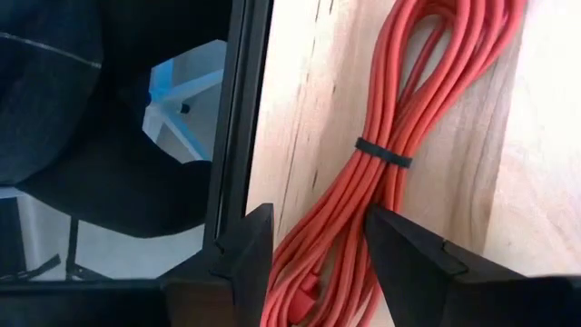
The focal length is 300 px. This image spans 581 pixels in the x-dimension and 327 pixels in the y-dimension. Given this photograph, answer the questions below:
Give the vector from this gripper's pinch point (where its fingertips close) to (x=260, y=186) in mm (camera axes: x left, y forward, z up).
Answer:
(26, 17, 9)

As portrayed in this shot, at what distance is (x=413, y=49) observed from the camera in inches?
3.92

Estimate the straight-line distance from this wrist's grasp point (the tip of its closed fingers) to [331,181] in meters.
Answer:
0.013

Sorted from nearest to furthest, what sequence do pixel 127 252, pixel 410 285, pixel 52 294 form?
pixel 52 294 → pixel 410 285 → pixel 127 252

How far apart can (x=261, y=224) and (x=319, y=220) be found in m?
0.025

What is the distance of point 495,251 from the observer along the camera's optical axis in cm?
9.4

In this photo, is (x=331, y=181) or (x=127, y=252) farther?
(x=127, y=252)

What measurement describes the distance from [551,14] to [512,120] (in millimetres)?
33

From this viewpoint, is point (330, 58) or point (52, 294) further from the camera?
point (330, 58)

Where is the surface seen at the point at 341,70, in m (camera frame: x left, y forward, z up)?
(-0.017, 0.112, 0.036)

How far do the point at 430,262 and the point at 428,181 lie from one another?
43 mm

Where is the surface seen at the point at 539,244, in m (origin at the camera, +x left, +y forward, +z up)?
(-0.075, 0.089, -0.025)

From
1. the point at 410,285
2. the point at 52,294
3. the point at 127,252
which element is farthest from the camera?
the point at 127,252

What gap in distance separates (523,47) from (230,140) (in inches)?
4.35

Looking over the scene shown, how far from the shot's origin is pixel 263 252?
3.31 inches

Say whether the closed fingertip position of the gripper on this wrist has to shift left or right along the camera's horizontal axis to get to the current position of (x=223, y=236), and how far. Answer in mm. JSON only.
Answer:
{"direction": "left", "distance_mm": 29}

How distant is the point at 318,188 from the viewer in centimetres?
11.5

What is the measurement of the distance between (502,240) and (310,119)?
0.254 ft

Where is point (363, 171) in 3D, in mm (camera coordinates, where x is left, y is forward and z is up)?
(-22, 98, -2)

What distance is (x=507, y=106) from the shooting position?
92 millimetres

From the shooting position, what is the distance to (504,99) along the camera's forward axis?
9.2cm

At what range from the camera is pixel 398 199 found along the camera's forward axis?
0.099 metres

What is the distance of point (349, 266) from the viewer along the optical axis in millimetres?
100

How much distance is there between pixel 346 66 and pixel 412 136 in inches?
1.46

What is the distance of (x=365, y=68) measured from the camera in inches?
4.24

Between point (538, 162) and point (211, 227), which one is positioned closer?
point (538, 162)

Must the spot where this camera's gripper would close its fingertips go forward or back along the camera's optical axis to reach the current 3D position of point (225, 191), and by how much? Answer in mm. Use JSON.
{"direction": "forward", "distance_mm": 23}
